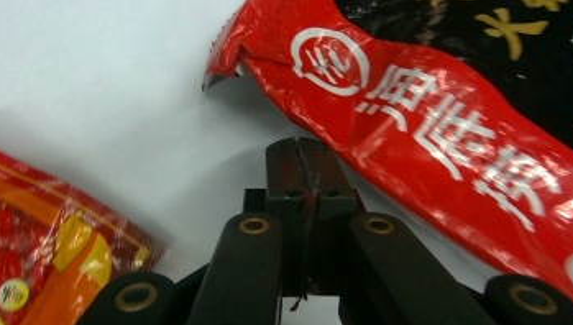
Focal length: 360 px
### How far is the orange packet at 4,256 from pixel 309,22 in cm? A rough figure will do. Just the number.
12

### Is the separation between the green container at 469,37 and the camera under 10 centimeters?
green container not found

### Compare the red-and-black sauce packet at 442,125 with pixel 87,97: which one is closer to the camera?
red-and-black sauce packet at 442,125

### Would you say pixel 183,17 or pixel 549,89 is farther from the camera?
pixel 183,17

